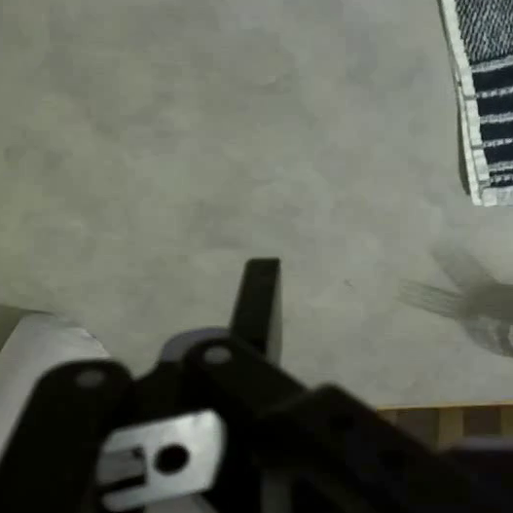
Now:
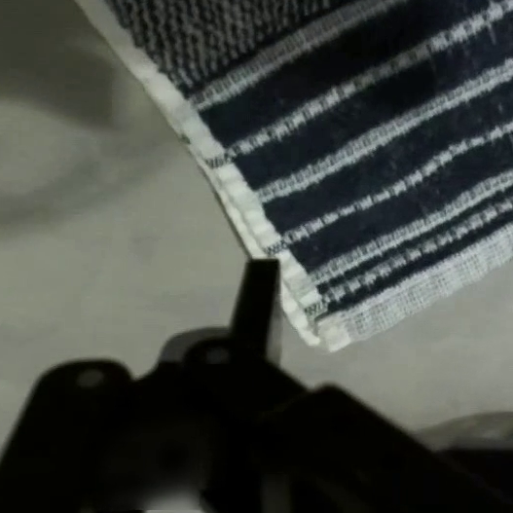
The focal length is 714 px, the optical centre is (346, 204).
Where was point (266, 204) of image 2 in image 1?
[481, 124]
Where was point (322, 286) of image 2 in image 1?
[492, 173]
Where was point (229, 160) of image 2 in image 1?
[475, 98]
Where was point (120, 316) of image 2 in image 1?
[388, 160]
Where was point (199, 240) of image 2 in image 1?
[441, 134]
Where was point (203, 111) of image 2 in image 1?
[474, 73]
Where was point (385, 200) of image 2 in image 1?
out of view
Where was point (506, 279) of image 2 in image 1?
out of view
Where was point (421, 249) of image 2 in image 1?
out of view
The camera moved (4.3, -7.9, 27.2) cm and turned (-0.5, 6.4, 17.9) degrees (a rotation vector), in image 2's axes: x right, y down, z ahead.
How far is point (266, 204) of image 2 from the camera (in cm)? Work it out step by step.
Same point in image 1: (481, 124)
Lens distortion: small
With the camera's turn undone = (481, 124) rotated by (0.5, -6.4, -17.9) degrees = (370, 94)
Shift in y = 94 - 204 = -110 px
Pixels from centre = 94 - 204 = -110 px
Depth = (focal length * move down - pixels from centre * move ahead) / shift = (714 * (-7.9) - (-110) * 27.2) / (-110) = (-5640.6 - (-2992)) / (-110) = -2648.6 / (-110) = 24.1 cm
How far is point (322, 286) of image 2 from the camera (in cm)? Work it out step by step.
Same point in image 1: (492, 173)
Lens distortion: small
With the camera's turn undone = (492, 173) rotated by (0.5, -6.4, -17.9) degrees = (395, 137)
Shift in y = 137 - 286 = -149 px
Pixels from centre = 137 - 204 = -67 px
Depth = (focal length * move down - pixels from centre * move ahead) / shift = (714 * (-7.9) - (-67) * 27.2) / (-149) = (-5640.6 - (-1822.4)) / (-149) = -3818.2 / (-149) = 25.6 cm
